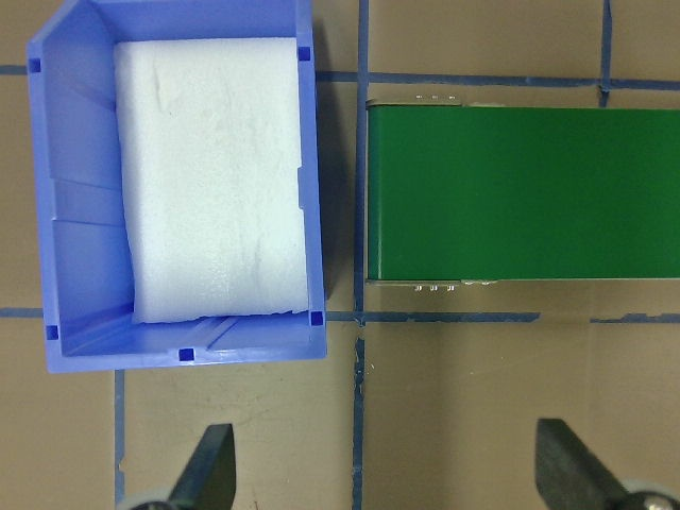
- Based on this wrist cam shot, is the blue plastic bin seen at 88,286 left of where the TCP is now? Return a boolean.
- True
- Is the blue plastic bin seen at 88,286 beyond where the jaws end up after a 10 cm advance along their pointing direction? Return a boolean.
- True
